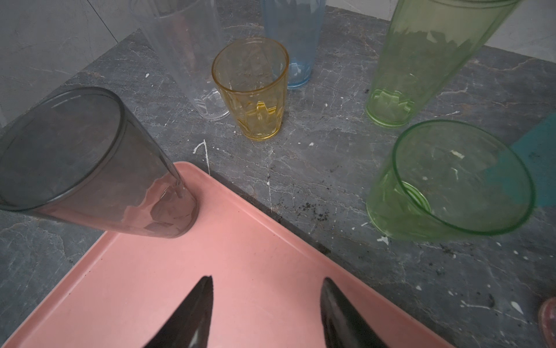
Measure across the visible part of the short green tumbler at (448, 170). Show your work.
Physical size ~ 8.4 cm
Opposite edges: (446, 120), (453, 239)
Size in pixels = sqrt((453 - 446)**2 + (239 - 120)**2) = 119 px
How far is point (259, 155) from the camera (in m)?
0.265
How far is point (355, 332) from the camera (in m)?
0.060
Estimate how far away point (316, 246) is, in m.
0.209
